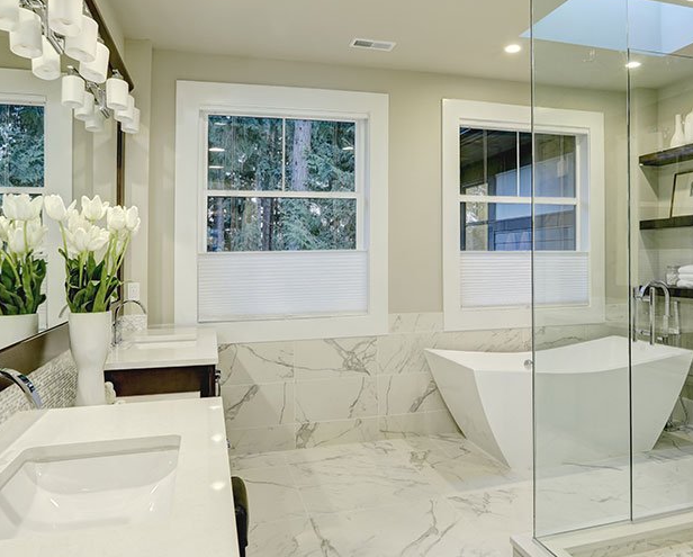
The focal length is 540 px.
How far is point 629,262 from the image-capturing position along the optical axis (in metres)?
2.01

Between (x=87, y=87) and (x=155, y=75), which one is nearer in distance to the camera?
(x=87, y=87)

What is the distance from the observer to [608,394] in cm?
210

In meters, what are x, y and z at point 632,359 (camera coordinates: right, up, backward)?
(1.11, -0.31, -2.06)

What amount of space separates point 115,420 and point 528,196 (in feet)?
10.9

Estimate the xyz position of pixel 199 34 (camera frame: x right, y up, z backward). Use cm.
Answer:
(-84, 141, -315)

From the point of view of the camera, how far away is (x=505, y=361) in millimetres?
3626

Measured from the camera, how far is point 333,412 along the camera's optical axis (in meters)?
3.62

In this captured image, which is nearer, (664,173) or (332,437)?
(664,173)

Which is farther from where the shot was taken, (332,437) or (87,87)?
(332,437)

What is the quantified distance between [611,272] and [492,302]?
76.3 inches

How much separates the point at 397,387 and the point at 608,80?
2.36 metres

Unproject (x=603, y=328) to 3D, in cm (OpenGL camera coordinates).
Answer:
(100, -19, -208)

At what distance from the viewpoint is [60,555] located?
80 centimetres

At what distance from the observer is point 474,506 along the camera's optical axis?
2682mm

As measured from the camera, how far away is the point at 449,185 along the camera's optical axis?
3820 mm

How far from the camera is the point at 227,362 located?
11.4 feet

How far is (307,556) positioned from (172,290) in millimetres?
1816

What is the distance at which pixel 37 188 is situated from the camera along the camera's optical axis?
5.23ft

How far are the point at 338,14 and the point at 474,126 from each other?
1.46 metres

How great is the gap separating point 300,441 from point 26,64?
2.71 m
